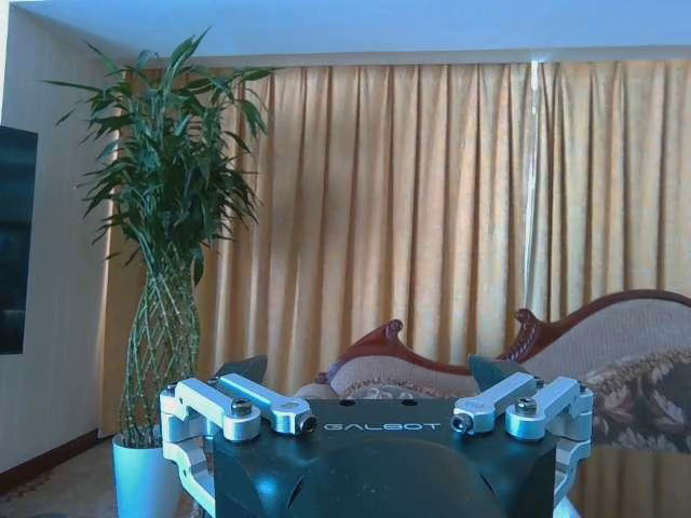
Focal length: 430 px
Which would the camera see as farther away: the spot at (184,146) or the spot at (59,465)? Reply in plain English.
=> The spot at (59,465) is more distant.
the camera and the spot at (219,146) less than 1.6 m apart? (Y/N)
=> N
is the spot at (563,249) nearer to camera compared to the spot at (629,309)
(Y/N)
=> N
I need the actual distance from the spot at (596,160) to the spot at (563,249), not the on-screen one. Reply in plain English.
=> That's roughly 0.54 m.
